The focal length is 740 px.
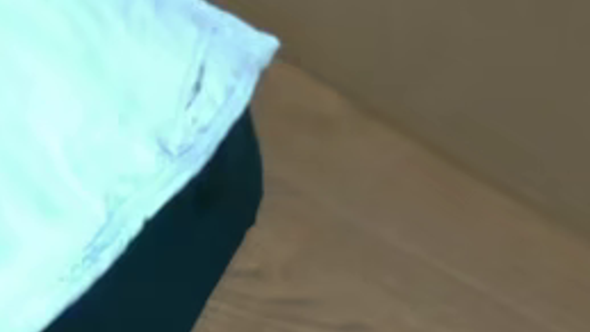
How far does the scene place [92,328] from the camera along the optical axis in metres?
0.301

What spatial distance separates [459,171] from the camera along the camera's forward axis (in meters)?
0.584

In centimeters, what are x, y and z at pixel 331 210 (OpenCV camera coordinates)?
(2.3, 2.8, 45.6)

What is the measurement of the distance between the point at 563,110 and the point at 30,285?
0.408 metres

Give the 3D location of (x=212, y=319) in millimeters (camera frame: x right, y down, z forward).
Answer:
(-36, 70, 340)

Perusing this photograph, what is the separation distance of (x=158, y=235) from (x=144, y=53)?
0.390 feet

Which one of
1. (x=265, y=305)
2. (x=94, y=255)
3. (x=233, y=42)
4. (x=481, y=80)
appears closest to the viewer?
(x=94, y=255)

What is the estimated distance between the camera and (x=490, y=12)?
53.7 centimetres

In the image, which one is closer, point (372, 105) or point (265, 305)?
point (265, 305)

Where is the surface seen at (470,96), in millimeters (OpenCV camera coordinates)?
(138, -54, 571)

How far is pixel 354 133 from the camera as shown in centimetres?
55.9

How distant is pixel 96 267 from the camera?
1.055 ft

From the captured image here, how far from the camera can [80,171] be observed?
1.138 feet

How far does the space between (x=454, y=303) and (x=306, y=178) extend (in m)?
0.122

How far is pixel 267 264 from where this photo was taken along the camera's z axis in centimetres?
38.9

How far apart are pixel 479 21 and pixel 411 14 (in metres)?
0.051

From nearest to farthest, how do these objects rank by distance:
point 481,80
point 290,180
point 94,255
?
point 94,255 → point 290,180 → point 481,80

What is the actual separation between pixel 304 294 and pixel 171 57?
0.160 metres

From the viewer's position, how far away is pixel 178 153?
0.392 m

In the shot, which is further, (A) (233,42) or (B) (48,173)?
(A) (233,42)

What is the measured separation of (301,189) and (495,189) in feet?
0.663

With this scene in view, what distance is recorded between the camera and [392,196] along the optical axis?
50.8 cm

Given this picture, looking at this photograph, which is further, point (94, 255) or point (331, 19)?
point (331, 19)
